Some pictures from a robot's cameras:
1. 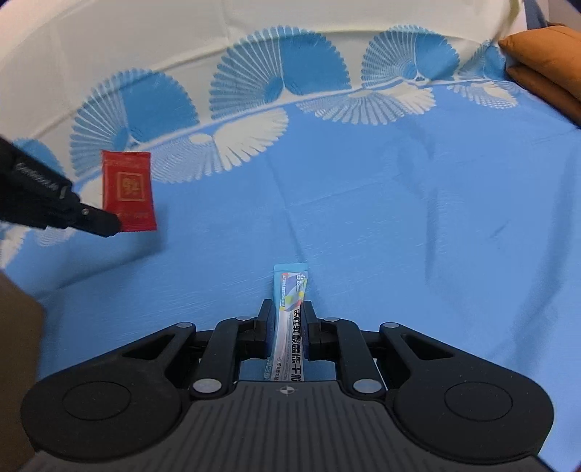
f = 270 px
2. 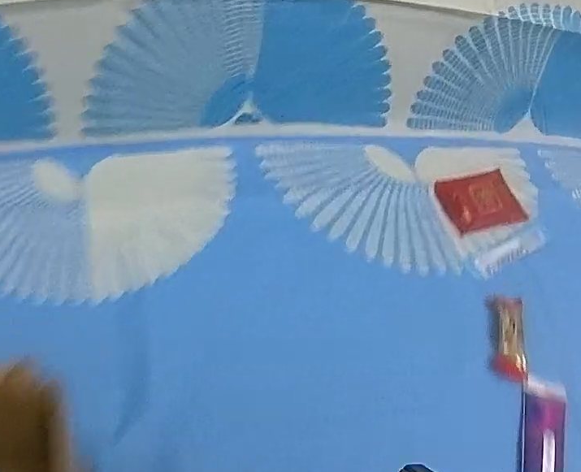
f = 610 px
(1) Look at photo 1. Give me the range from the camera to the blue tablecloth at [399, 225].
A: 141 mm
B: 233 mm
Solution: B
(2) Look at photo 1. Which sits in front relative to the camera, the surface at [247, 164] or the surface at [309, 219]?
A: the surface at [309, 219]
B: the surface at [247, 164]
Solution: A
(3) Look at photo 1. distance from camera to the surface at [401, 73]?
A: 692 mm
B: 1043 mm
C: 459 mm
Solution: C
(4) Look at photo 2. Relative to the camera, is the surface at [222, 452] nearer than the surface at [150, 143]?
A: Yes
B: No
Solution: A
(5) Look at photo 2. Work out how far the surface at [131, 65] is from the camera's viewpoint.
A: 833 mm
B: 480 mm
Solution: B
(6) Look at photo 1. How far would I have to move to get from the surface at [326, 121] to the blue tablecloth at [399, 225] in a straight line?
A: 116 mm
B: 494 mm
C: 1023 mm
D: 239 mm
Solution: D
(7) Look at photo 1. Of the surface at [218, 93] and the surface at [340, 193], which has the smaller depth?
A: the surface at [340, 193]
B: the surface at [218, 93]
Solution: A
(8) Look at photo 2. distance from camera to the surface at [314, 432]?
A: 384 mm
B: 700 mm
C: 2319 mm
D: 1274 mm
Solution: A
